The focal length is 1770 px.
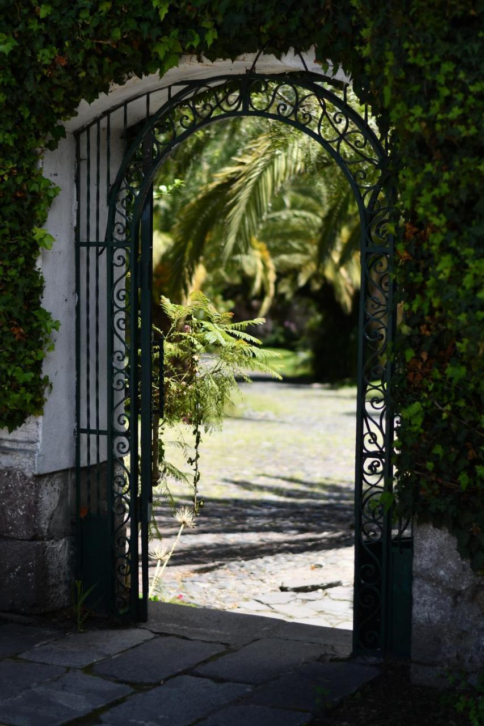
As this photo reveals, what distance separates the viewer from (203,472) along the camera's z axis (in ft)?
68.2

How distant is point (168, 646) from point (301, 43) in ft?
9.64

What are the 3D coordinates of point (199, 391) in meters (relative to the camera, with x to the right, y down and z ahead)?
(-0.27, 0.18, 11.08)

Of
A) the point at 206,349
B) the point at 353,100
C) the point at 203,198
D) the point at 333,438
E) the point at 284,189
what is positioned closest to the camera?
the point at 206,349

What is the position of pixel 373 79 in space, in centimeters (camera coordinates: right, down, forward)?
(55, -118, 734)

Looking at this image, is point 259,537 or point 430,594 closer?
point 430,594

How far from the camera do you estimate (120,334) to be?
9.68m

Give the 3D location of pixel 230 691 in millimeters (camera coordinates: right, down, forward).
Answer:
(-50, 1383, 7438)

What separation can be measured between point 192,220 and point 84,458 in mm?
9550

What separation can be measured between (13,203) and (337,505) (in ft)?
30.7

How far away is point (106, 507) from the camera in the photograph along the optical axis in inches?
383

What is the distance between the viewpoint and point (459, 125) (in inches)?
257

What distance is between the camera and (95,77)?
843 cm

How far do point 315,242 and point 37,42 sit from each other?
2835cm

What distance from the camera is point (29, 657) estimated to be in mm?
8217

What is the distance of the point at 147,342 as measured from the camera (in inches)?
357

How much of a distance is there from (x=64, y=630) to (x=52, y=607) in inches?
17.7

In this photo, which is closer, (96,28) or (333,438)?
(96,28)

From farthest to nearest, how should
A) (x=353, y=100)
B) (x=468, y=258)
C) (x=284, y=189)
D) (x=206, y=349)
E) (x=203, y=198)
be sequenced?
(x=284, y=189) > (x=203, y=198) > (x=353, y=100) > (x=206, y=349) > (x=468, y=258)

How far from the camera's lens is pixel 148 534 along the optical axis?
10.4 m

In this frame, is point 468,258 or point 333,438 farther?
point 333,438

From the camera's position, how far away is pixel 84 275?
9621 mm

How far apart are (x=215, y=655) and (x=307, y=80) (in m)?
2.75
